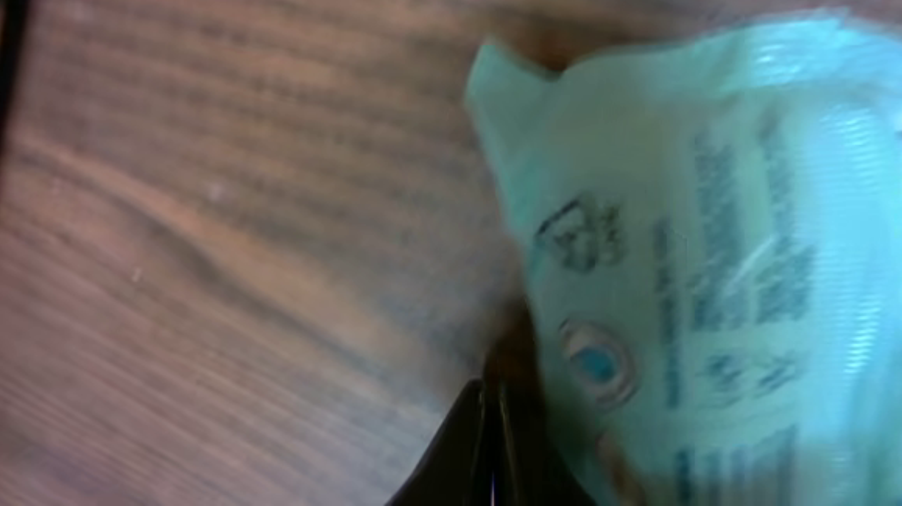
Question: Is the teal packet at pixel (701, 161) sitting left or right of the fingertips? Tell me briefly.
Answer: From what I can see, right.

Question: In the gripper's camera frame: up or down to point at the teal packet at pixel (701, 161)? Tell me briefly.
Answer: Up from the camera's view.

